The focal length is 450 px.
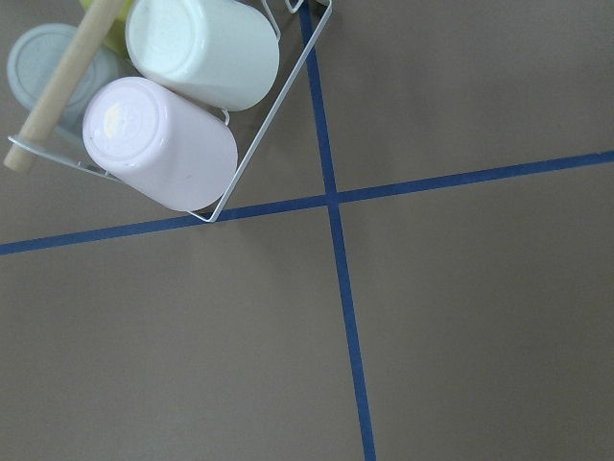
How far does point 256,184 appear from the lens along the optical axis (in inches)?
16.19

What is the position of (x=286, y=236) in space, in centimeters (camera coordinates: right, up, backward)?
(-1.9, -0.3, -40.7)

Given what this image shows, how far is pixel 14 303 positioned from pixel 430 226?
39.8 cm

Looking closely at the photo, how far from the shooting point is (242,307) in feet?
1.340

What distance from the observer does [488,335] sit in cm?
39.0

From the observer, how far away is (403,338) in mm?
396

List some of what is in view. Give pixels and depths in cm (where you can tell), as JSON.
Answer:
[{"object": "brown paper tabletop", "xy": [480, 317], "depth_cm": 39.1}, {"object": "cream-white plastic cup", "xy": [202, 47], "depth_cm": 25.6}, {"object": "round wooden rod", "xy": [61, 86], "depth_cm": 25.0}, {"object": "thin white wire rack", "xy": [268, 121]}, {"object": "grey-blue cup", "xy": [39, 58], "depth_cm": 26.3}, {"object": "pale pink plastic cup", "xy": [157, 143], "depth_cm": 25.0}]

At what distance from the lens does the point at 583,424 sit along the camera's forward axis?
381 mm

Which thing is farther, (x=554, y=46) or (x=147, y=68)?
(x=554, y=46)

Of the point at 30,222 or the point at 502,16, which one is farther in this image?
the point at 30,222

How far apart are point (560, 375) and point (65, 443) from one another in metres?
0.454

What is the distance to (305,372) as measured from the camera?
1.318ft

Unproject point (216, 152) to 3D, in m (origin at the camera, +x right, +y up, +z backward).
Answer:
(-0.060, 0.054, -0.295)

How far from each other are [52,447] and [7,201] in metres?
0.238

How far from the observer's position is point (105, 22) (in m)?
0.253

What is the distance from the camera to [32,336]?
424 millimetres

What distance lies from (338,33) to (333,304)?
249 millimetres

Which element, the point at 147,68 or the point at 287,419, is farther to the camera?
the point at 287,419
